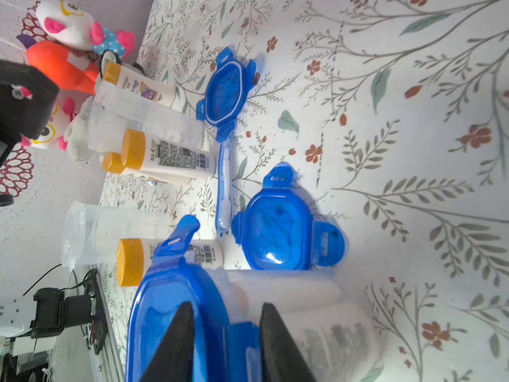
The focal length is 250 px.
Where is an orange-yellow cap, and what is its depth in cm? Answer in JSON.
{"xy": [133, 141], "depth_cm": 27.6}
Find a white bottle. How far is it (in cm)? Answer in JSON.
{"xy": [151, 153], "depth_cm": 28.7}
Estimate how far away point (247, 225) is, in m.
0.27
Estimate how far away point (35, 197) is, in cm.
76.0
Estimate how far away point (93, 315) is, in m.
0.61
